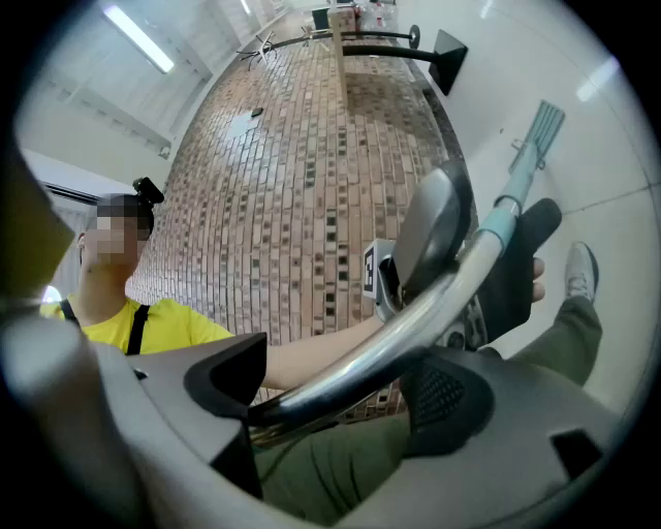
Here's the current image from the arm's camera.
> What's the distance to the spot at pixel (411, 183) from the camera position?
Estimated at 731 mm.
> Tell me the distance from the viewpoint to the spot at pixel (272, 210).
Somewhere near 819 mm.
> The spot at pixel (411, 183) from the spot at pixel (207, 239), distance?
Somewhere around 1299 mm.
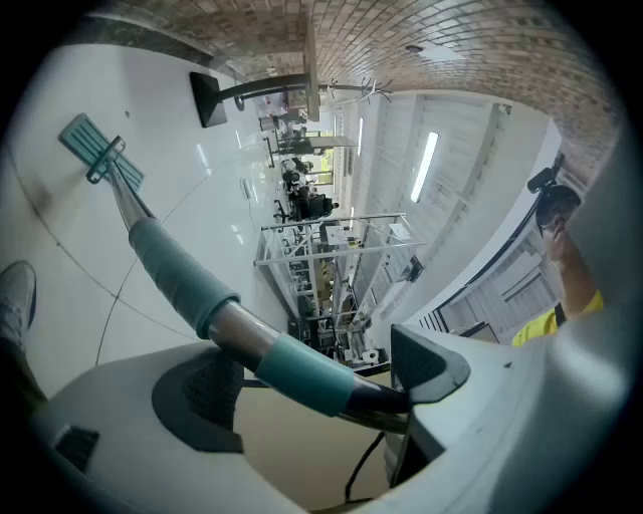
> What's the distance to the spot at pixel (315, 315) from the camera position?
Estimated at 2899 mm.
> Tell me the distance from the viewpoint to the spot at pixel (415, 135).
Somewhere near 2146 mm.
> The spot at pixel (395, 264) from the spot at pixel (314, 147), distance?
Somewhere around 2372 mm.
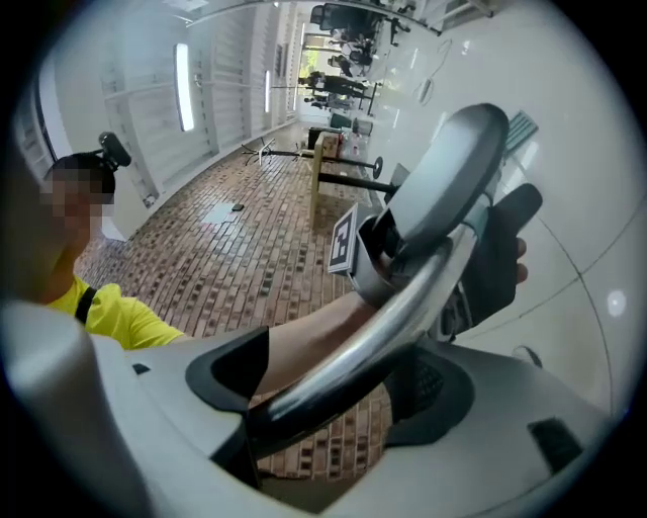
> What's the distance to the spot at pixel (216, 225) from the camera position?
Estimated at 1088 mm.
> Tell me the distance from the viewpoint to the spot at pixel (315, 254).
Somewhere near 1041 mm.
> The spot at pixel (324, 278) from the spot at pixel (315, 254), distance?
Somewhere around 194 mm.
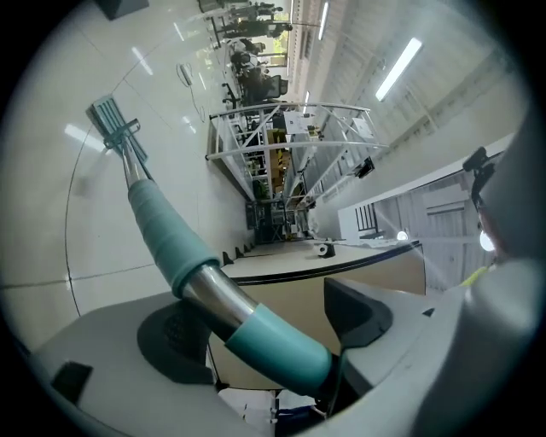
> What's the distance to the spot at pixel (319, 252) from the camera position?
Estimated at 1011 mm.
> Tell me the distance from the viewpoint to the spot at pixel (235, 205).
Somewhere near 1903 mm.
> The spot at pixel (319, 252) from the spot at pixel (224, 152), distance?
Somewhere around 1217 mm.
